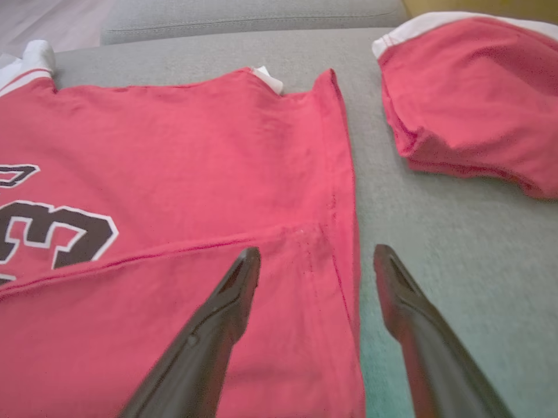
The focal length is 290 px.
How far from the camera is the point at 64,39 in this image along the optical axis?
1.41 metres

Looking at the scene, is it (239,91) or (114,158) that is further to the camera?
(239,91)

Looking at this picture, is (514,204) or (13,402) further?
(514,204)

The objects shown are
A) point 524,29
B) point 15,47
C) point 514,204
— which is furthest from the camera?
point 15,47

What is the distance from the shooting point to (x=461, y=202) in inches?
6.62

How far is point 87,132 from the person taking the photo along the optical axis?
0.761 feet

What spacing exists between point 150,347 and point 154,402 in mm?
90

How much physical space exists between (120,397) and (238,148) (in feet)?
0.51

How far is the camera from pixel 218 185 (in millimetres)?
189

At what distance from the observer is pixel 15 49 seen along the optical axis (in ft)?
4.64

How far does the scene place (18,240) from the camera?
7.05 inches

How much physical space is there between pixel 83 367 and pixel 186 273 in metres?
0.06

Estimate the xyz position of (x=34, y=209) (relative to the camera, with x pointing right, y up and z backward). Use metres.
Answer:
(-0.151, -0.001, -0.191)

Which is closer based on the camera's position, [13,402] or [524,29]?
[13,402]

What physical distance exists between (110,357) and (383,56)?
27.5 centimetres

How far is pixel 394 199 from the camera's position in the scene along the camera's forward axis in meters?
0.17

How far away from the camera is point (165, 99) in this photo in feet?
0.82

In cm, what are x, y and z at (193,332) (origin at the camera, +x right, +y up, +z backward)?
(-2.2, -3.1, -7.3)

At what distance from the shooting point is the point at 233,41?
33.1cm

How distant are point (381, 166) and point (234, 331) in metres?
0.15

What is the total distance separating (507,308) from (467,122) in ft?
0.36

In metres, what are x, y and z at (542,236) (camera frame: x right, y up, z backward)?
(0.158, -0.016, -0.151)

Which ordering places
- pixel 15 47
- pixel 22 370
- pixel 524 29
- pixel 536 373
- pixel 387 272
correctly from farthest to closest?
pixel 15 47, pixel 524 29, pixel 22 370, pixel 536 373, pixel 387 272
